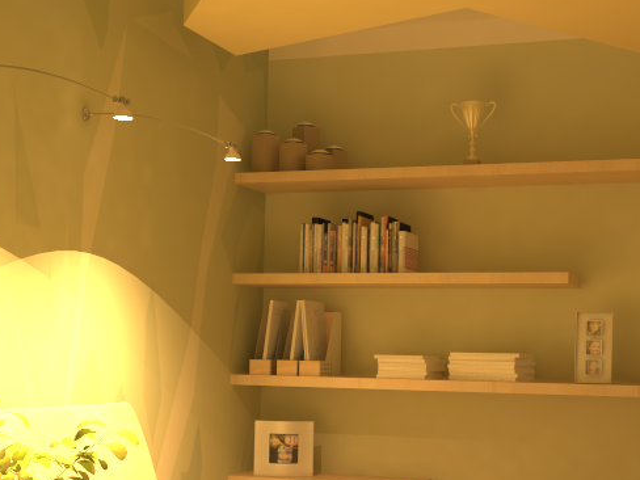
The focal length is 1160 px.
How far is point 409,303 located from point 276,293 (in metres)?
0.59

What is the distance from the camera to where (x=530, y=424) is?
4.44 m

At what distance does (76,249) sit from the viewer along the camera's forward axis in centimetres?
361

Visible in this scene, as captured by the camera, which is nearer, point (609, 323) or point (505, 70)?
point (609, 323)

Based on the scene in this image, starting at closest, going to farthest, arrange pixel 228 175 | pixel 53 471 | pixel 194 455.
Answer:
pixel 53 471, pixel 194 455, pixel 228 175

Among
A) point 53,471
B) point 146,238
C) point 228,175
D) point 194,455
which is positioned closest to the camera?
point 53,471

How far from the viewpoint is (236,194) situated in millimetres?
4684

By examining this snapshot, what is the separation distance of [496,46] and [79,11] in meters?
1.74

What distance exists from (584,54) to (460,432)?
5.05ft

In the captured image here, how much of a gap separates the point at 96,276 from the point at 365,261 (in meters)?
1.18

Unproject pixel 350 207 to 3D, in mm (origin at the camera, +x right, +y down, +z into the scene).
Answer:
(127, -130, 4802)

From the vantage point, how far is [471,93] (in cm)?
466

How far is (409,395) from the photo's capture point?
15.2 feet

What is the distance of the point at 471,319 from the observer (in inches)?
180

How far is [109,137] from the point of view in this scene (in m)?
3.81

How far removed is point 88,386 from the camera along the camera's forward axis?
12.0 feet

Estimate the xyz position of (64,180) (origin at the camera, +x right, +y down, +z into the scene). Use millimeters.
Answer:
(-769, -177, 3562)

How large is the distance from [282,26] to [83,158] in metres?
0.82

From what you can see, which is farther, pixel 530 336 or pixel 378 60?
pixel 378 60

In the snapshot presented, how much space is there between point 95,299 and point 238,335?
1059mm

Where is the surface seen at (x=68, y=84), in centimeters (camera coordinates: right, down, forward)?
(-76, -47, 360)

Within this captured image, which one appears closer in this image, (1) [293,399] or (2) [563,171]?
(2) [563,171]

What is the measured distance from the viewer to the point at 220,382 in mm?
4516
